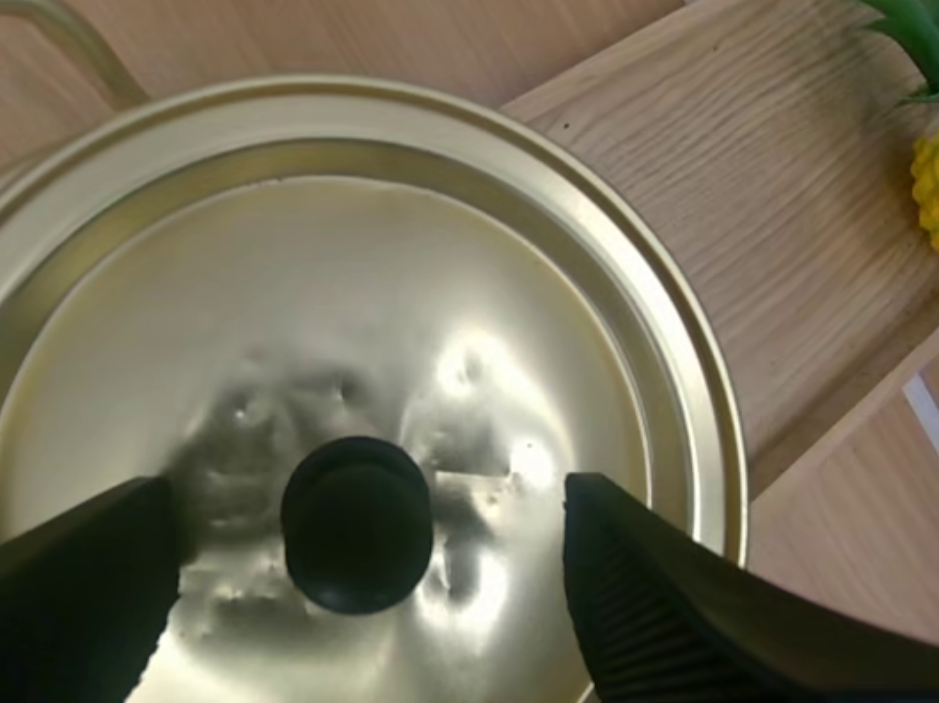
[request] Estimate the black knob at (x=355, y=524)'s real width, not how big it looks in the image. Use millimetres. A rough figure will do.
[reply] Roughly 26 mm
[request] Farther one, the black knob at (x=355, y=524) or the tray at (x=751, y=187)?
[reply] The tray
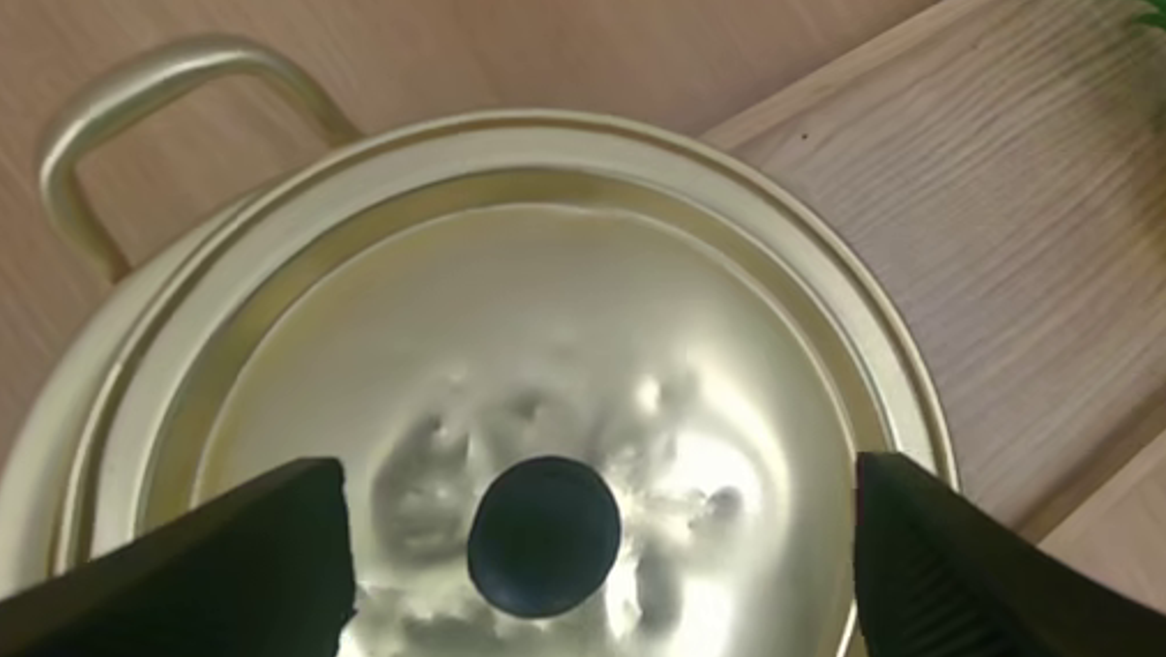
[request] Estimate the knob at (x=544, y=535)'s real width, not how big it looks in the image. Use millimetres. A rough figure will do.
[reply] Roughly 27 mm
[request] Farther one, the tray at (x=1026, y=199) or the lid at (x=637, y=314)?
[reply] The tray
